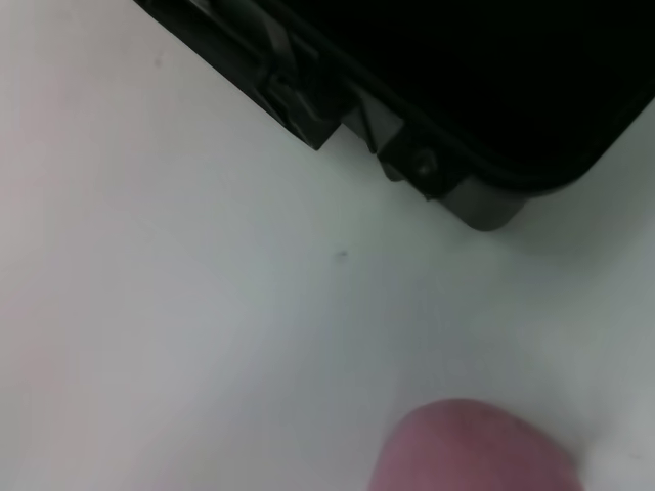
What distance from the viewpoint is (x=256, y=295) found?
0.252 meters

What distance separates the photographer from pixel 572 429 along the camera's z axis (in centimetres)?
22.2

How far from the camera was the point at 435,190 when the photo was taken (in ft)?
0.490

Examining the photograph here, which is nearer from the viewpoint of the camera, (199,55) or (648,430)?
(648,430)

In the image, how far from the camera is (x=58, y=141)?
0.276 metres

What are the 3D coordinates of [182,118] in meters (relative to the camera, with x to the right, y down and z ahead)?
(-0.054, -0.051, 0.268)

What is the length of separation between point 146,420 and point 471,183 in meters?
0.169

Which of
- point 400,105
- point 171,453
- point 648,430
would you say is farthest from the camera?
point 171,453

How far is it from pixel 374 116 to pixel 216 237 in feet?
0.337

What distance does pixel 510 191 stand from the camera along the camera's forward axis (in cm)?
14.5

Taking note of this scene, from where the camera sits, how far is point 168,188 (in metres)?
0.265

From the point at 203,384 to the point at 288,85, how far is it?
12.4 centimetres

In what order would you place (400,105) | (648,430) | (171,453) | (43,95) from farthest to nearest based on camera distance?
(43,95) → (171,453) → (648,430) → (400,105)

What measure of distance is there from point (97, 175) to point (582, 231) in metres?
0.194

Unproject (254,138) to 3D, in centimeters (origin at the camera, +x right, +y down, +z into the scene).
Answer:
(-2.3, -4.2, 26.2)

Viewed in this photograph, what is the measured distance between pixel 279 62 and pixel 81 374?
153mm

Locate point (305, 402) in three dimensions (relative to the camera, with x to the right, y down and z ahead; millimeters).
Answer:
(-2, 62, 242)

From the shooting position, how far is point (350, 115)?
8.47 inches

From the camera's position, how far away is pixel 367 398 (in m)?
0.237

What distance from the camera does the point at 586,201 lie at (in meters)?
0.235

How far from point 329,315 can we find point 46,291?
119 millimetres

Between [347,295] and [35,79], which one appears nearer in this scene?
[347,295]
